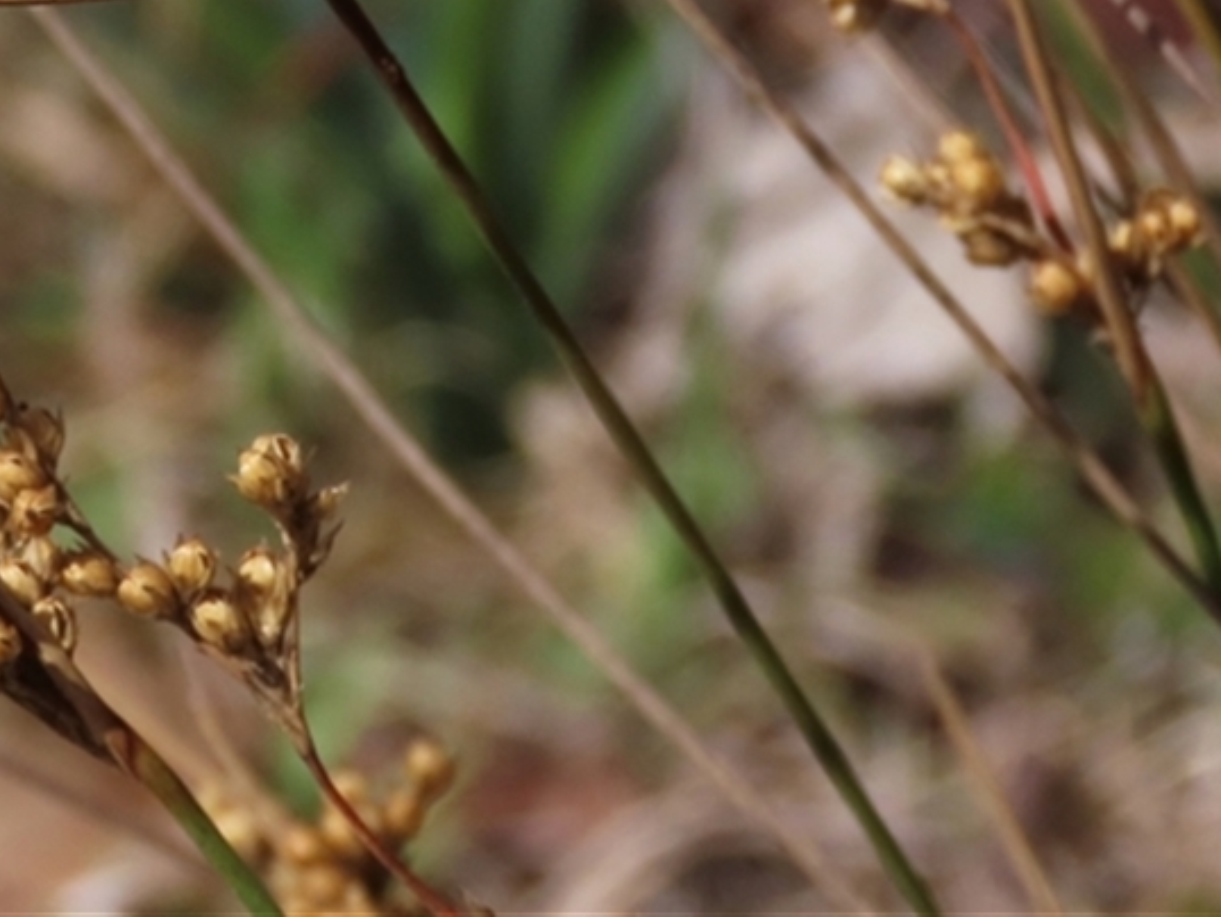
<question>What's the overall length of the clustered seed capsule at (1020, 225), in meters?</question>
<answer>About 0.017 meters</answer>
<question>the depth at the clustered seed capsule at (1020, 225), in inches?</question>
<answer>About 8.1 inches</answer>
